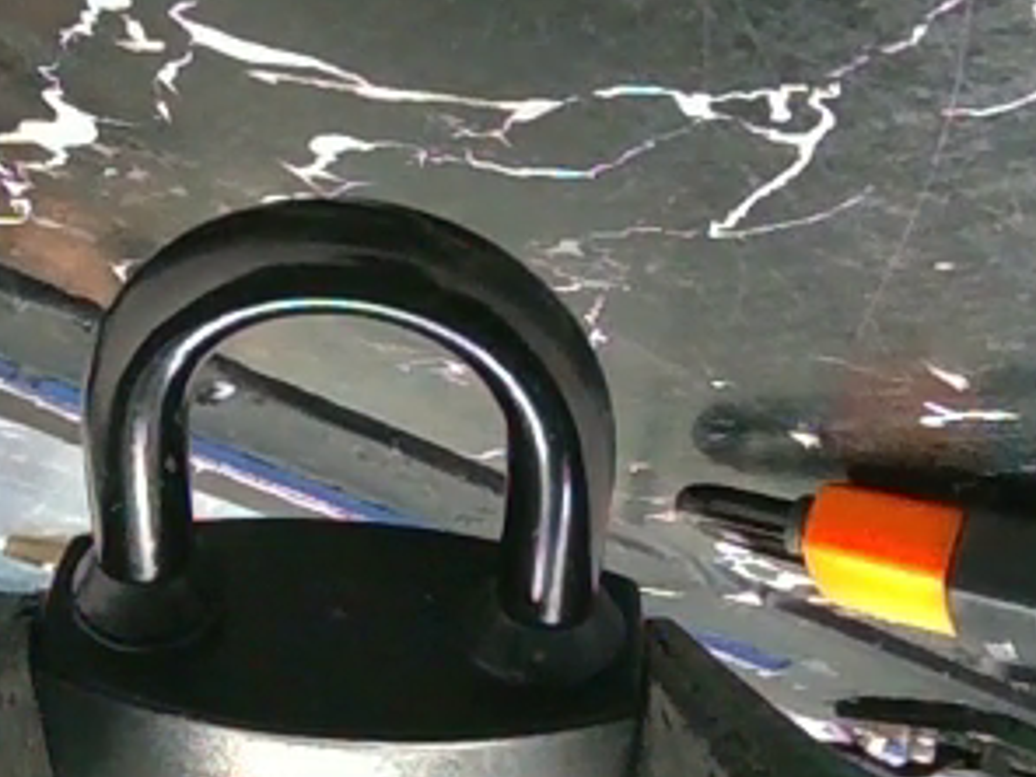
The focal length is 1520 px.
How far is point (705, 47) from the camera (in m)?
0.141
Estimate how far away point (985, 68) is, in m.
0.132
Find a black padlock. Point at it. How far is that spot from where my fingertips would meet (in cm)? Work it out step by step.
Where the fingertips would meet: pixel (336, 640), depth ~ 14.9 cm
Black padlock: pixel (341, 698), depth ~ 12.8 cm
Ahead = object depth - fingertip depth = 12.8 - 14.9 = -2.1 cm
Right of the fingertips ~ 0.1 cm
Down from the fingertips ~ 0.2 cm
Straight-line distance = sqrt(ahead**2 + right**2 + down**2) = sqrt((-2.1)**2 + 0.1**2 + 0.2**2) = 2.1 cm
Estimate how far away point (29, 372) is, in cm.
38.8
